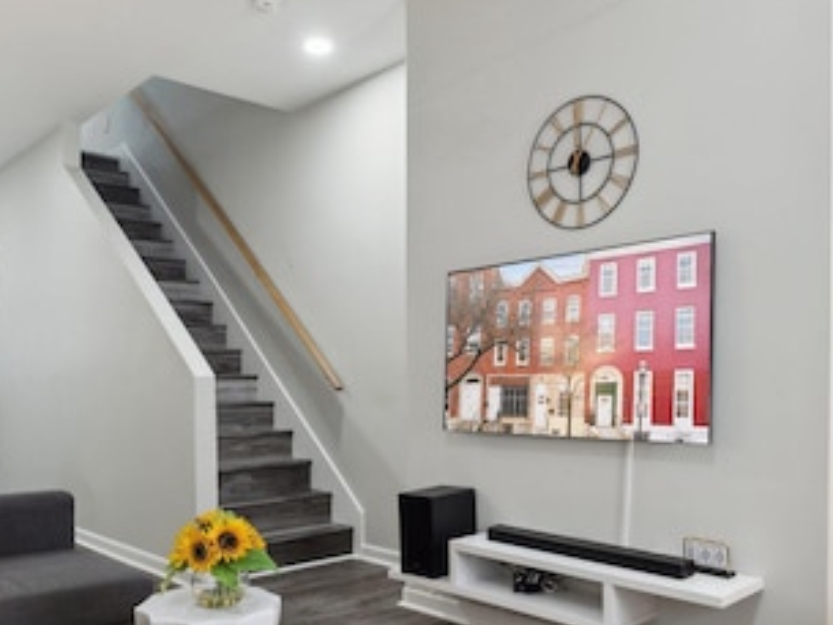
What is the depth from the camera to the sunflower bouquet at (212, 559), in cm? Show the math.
Edge pixels: (177, 531), (272, 570)
True span across the line of sight ~ 28.8 cm
Apparent span = sqrt((272 - 177)**2 + (570 - 531)**2) = 103 px
Focal length ~ 800 px
Distance from the camera = focal length * true span / apparent span = 800 * 28.8 / 103 = 223.7 cm
